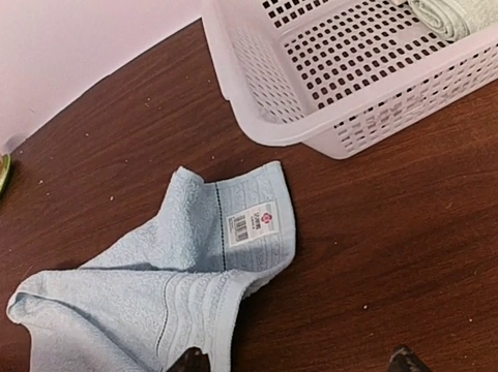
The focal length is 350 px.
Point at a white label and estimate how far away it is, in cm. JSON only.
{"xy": [257, 221], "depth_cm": 29.9}
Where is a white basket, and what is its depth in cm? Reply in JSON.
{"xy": [325, 66], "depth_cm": 34.2}
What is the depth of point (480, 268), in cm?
21.3
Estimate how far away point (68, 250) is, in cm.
40.1
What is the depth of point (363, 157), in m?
0.29
